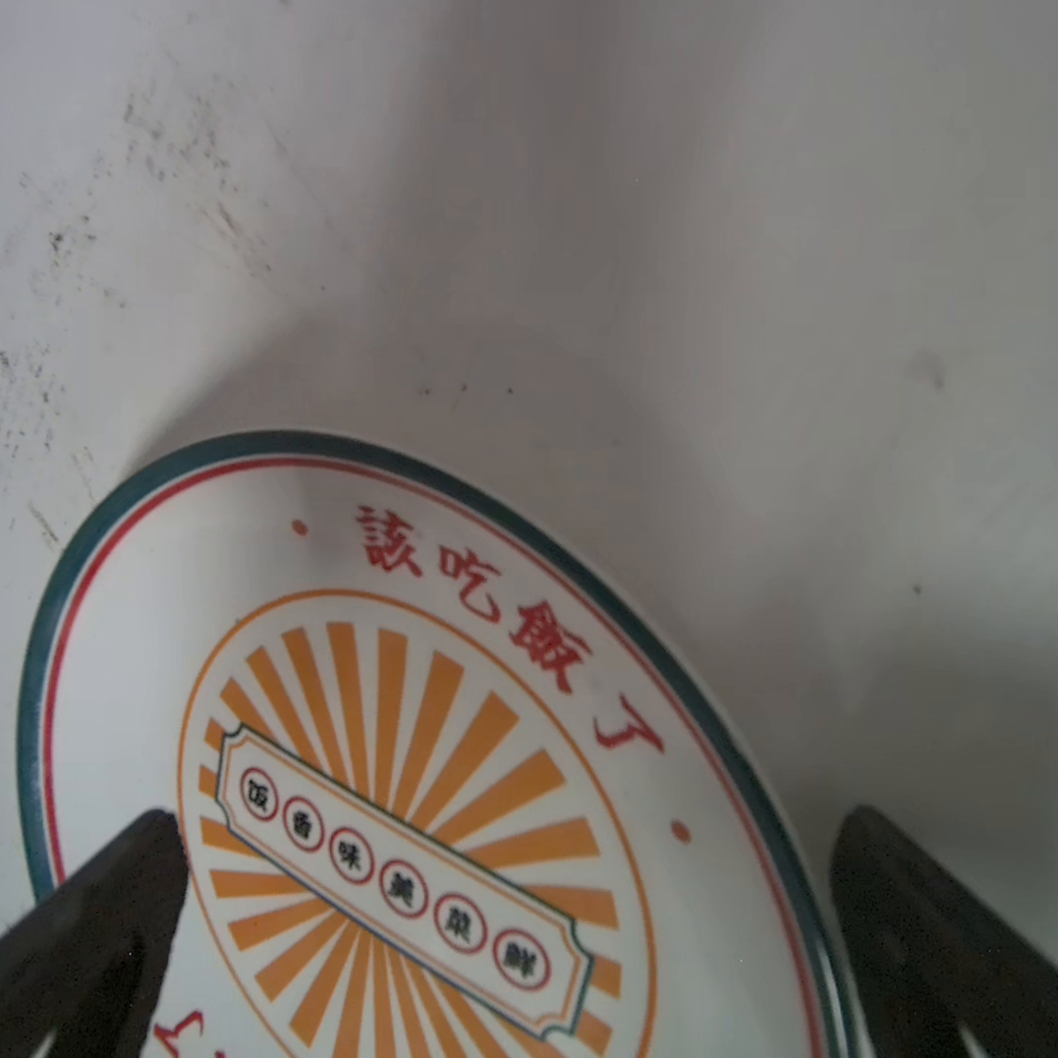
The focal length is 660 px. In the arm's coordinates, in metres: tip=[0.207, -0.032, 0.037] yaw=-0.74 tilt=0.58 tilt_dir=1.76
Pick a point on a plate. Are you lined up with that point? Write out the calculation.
Plate: at (490, 852)
Going straight down, the gripper lands at: (555, 771)
Error right in the picture ≈ -0.012 m
Error up in the picture ≈ -0.018 m
Picture right, in the arm's axes = (cos(yaw), sin(yaw)) = (cos(-0.74), sin(-0.74)) = (0.738, -0.674)
Picture up, in the arm's axes = (-sin(yaw), cos(yaw)) = (0.674, 0.738)
Move = error right × picture right + error up × picture up = -0.012 × (0.738, -0.674) + (-0.018) × (0.674, 0.738) = (-0.021, -0.005) m
Target = tip + move = (0.207, -0.032) + (-0.021, -0.005) = (0.186, -0.037) m
Distance to move = √((-0.021)² + (-0.005)²) = 0.022 m
Lined up (within 0.02 m)? 0.022 ≥ 0.02, so no
